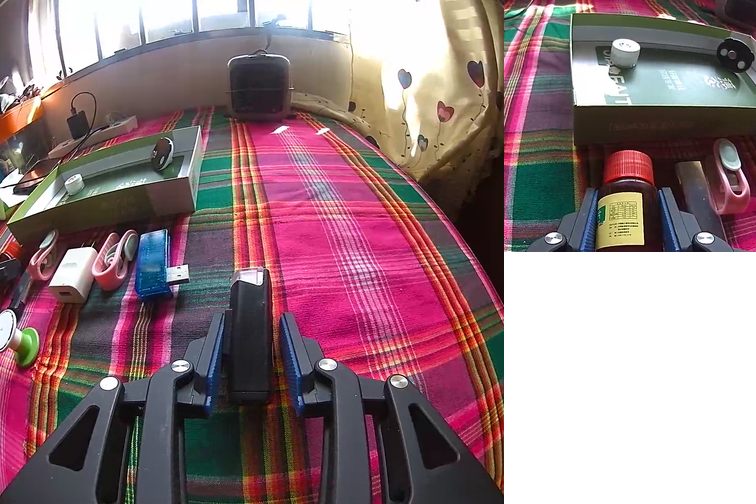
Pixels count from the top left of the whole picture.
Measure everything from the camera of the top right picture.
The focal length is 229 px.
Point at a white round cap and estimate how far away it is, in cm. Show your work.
Pixel: (625, 52)
Endpoints: (610, 51), (638, 56)
Apparent size = sqrt((638 - 610)**2 + (56 - 51)**2) = 28 px
True size ~ 2.7 cm
Distance = focal length * true size / apparent size = 229 * 2.7 / 28 = 22.1 cm
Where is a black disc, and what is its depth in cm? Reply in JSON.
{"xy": [735, 55], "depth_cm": 23.7}
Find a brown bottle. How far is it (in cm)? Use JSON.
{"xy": [627, 206], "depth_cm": 9.6}
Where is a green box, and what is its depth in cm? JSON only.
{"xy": [687, 114], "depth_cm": 14.2}
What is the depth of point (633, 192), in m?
0.101
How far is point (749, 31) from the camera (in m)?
0.399
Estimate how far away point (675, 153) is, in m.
0.160
